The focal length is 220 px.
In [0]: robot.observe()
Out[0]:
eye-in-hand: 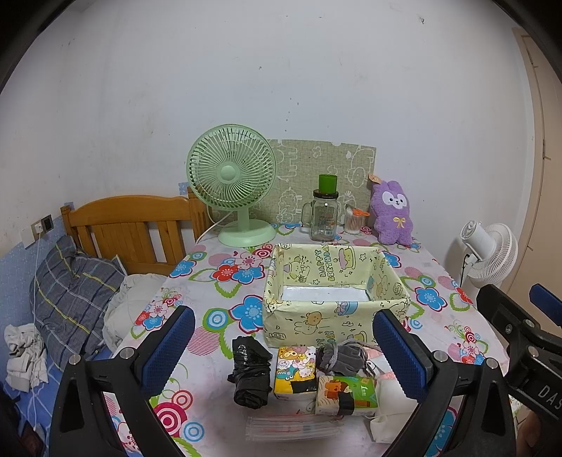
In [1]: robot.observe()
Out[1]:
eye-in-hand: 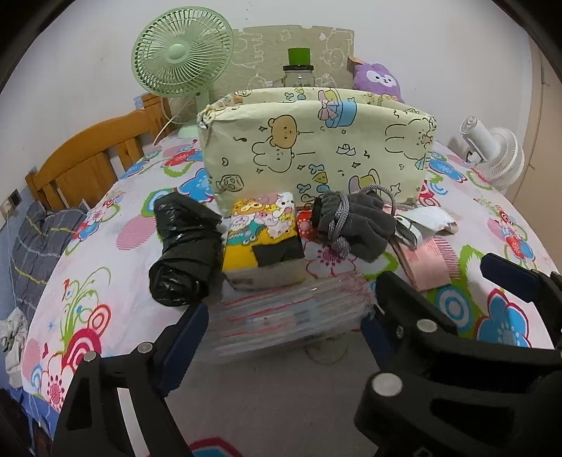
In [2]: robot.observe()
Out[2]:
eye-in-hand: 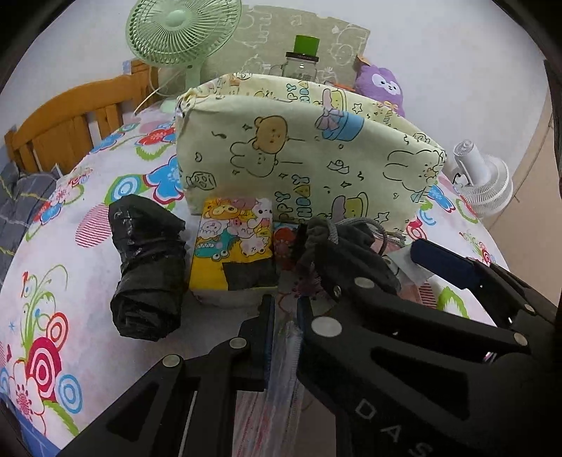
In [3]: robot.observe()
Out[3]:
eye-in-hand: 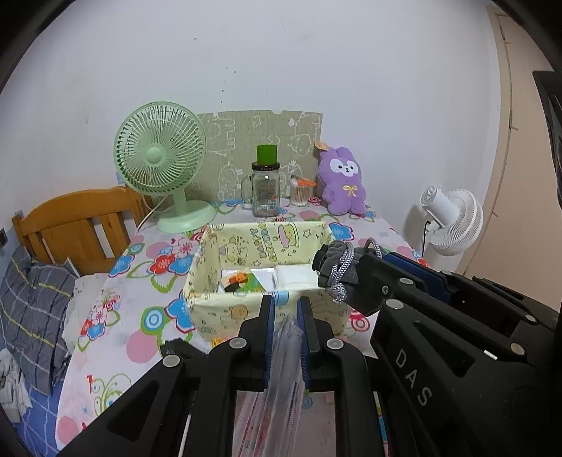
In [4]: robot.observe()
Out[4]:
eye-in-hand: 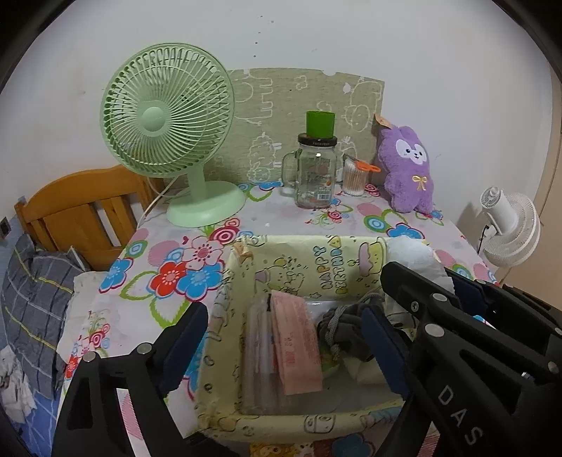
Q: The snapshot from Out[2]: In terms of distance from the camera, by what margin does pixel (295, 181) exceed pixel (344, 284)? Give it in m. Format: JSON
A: {"answer_m": 0.053}
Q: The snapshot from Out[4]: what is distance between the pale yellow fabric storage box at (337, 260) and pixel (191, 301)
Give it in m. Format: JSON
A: {"answer_m": 0.183}
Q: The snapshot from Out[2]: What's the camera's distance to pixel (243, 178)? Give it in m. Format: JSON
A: {"answer_m": 0.135}
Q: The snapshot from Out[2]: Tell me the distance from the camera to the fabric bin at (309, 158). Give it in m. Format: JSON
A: {"answer_m": 0.126}
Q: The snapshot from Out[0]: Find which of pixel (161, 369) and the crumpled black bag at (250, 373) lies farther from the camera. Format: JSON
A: {"answer": "crumpled black bag at (250, 373)"}
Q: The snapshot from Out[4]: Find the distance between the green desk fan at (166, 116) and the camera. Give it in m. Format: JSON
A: {"answer_m": 0.211}
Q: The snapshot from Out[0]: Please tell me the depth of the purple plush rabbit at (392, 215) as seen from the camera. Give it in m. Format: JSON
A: {"answer_m": 0.587}
